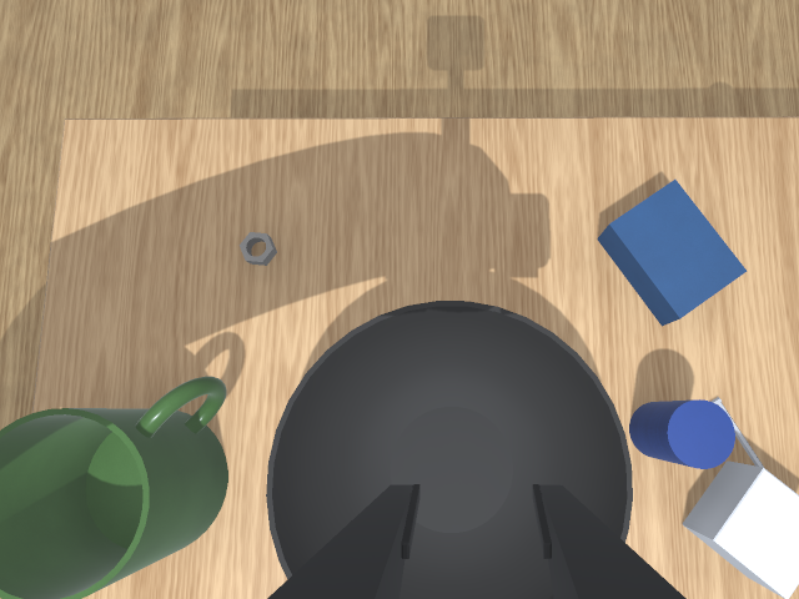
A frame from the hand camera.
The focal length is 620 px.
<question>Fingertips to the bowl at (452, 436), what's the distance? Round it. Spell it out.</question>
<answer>twenty-three centimetres</answer>
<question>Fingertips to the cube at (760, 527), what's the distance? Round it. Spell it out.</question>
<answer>twenty-five centimetres</answer>
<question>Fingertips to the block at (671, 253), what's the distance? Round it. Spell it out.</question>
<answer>twenty-six centimetres</answer>
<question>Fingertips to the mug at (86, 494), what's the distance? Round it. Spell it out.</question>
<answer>thirty-three centimetres</answer>
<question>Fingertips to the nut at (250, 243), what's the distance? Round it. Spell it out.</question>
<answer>thirty centimetres</answer>
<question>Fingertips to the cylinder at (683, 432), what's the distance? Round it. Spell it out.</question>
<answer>twenty centimetres</answer>
